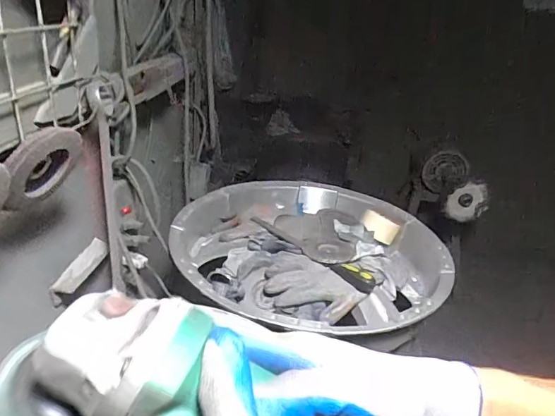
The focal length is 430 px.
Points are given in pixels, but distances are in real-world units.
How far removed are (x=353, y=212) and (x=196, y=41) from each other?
0.624 metres

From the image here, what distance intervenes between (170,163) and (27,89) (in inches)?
29.53

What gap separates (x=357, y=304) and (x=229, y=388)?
528mm

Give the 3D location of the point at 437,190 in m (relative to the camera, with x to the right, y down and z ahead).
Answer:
(0.765, -0.086, 2.057)

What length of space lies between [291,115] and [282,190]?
1.117 metres

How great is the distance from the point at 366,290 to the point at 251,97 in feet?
5.336

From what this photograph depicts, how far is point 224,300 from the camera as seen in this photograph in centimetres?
66.0

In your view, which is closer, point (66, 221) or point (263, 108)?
point (66, 221)

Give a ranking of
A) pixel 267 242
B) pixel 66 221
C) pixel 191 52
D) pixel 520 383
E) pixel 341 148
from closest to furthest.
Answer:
pixel 520 383, pixel 66 221, pixel 267 242, pixel 191 52, pixel 341 148

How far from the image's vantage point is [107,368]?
0.229 metres

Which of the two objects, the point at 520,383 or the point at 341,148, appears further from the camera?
the point at 341,148

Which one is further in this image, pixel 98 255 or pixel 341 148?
pixel 341 148

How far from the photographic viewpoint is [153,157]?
3.859ft

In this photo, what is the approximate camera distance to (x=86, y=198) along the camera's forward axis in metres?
0.633

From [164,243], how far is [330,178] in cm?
177.7

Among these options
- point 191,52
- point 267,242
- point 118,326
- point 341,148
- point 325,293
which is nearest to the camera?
point 118,326

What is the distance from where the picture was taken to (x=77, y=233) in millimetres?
638

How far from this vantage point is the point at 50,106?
0.459 m

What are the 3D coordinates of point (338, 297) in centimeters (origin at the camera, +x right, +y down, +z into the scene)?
(10.2, 15.0, 72.1)

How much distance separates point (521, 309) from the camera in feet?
3.127

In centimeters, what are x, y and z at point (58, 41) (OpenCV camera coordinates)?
(-23.9, -18.2, 46.9)

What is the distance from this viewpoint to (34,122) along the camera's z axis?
1.463ft

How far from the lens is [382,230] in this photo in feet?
3.046
